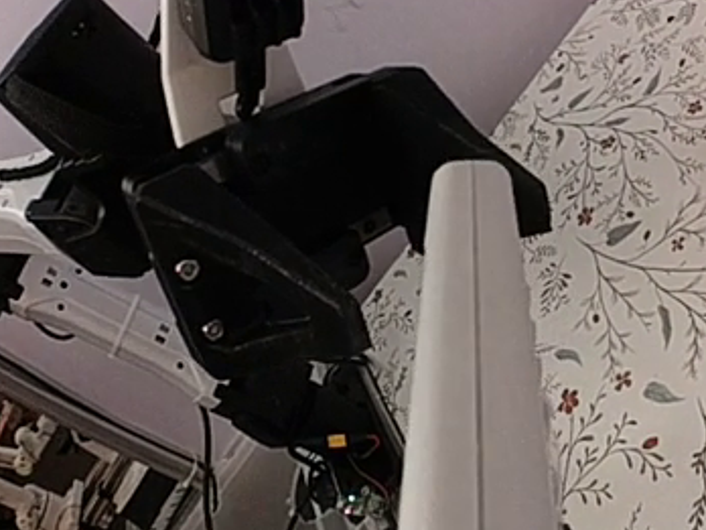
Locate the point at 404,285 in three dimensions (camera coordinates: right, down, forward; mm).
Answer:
(55, 21, 735)

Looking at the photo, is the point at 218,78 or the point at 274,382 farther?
the point at 274,382

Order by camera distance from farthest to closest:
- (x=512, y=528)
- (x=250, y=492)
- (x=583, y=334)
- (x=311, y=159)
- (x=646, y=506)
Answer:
(x=250, y=492)
(x=583, y=334)
(x=646, y=506)
(x=311, y=159)
(x=512, y=528)

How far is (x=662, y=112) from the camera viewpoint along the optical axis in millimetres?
517

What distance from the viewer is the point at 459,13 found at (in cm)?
73.9

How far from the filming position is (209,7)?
0.624 ft

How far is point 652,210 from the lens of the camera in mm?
478

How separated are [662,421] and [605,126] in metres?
0.295

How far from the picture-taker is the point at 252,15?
20.0cm

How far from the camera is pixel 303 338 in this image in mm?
182

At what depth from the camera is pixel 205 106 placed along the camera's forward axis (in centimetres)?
22.4

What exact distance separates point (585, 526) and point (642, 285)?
17.1cm

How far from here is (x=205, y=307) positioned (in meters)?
0.206

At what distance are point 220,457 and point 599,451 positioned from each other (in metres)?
0.592

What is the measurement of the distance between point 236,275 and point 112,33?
4.92 inches

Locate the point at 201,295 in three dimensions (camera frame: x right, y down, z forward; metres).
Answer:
(-0.045, 0.009, 0.205)

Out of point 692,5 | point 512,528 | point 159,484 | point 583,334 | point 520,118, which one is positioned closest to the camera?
point 512,528

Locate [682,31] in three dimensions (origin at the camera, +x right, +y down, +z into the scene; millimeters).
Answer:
(292, -208, 546)

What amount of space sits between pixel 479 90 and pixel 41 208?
1.849 feet

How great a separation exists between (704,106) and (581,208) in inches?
5.25

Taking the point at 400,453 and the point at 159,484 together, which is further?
the point at 159,484

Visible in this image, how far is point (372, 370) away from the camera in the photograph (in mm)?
702

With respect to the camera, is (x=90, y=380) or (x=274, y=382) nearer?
(x=274, y=382)
